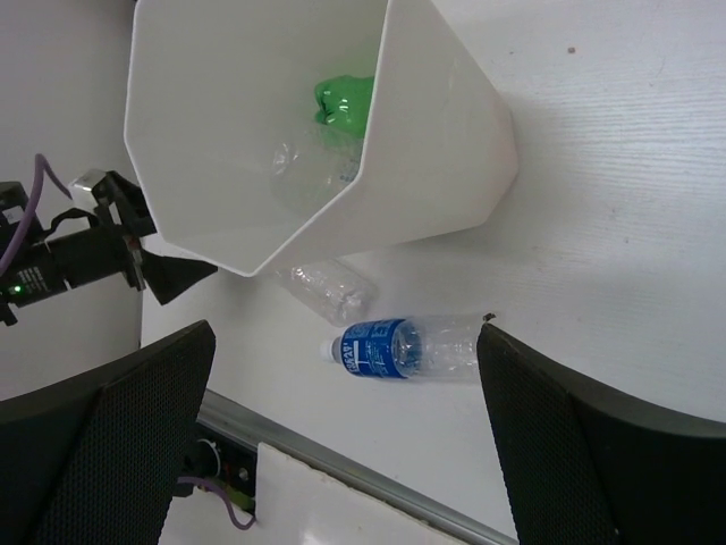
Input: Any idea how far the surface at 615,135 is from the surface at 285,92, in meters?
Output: 0.29 meters.
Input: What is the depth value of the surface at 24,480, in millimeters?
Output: 67 millimeters.
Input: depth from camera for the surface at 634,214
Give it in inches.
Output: 15 inches.
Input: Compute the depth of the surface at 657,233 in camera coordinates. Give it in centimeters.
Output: 37 centimeters.
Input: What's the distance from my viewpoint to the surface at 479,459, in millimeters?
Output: 472 millimeters.
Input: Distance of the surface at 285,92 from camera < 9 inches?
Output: Nope.
